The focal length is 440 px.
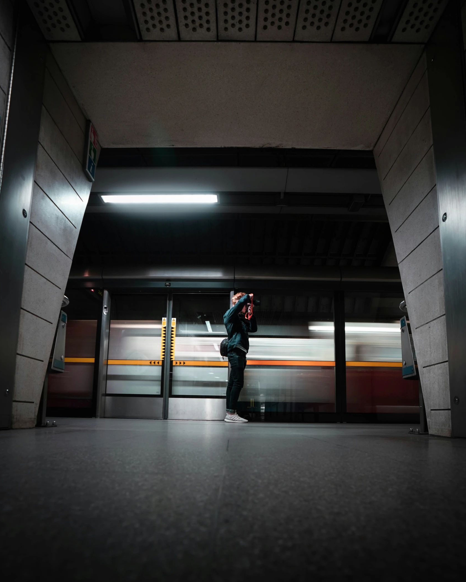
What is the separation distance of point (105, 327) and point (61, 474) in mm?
7462

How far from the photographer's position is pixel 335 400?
25.8 feet

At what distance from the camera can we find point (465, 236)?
2.78m

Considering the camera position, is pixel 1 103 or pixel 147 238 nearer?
pixel 1 103

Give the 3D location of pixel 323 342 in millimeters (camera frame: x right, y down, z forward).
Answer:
(1687, 959, 8198)

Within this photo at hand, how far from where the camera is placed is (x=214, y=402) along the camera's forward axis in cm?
790

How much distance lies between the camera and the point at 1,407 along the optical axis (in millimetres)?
2850

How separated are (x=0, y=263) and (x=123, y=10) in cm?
221

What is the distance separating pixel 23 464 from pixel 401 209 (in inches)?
144

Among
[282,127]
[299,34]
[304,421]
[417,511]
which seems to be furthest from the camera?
[304,421]

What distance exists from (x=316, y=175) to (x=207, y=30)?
8.15 ft

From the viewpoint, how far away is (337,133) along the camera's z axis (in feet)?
14.7

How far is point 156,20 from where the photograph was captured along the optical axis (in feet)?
11.1

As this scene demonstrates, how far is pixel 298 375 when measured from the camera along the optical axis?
8.05 metres

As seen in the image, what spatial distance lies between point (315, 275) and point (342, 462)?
6.85 m

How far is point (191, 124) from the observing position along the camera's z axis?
4391mm

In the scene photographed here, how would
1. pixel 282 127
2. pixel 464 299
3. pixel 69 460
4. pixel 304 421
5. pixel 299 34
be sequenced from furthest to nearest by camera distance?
pixel 304 421, pixel 282 127, pixel 299 34, pixel 464 299, pixel 69 460

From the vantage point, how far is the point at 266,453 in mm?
1593

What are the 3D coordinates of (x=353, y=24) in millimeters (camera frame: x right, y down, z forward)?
(925, -2041, 3379)

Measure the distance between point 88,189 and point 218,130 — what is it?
1462 millimetres

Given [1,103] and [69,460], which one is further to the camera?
[1,103]

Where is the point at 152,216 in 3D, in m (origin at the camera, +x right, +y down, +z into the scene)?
(-1.29, -1.21, 7.07)
